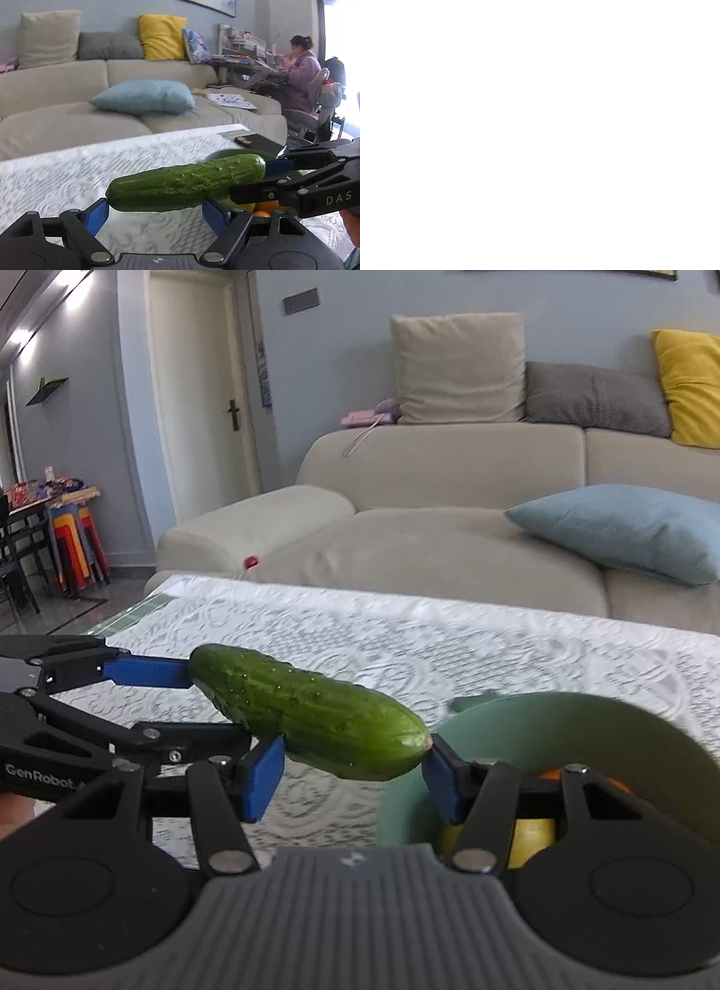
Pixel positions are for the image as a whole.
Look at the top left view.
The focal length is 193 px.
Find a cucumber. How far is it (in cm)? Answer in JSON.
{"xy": [182, 186], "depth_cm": 14.9}
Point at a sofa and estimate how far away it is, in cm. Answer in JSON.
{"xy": [58, 117], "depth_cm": 73.5}
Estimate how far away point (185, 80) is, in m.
1.450
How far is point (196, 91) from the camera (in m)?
1.275
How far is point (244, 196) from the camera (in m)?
0.146
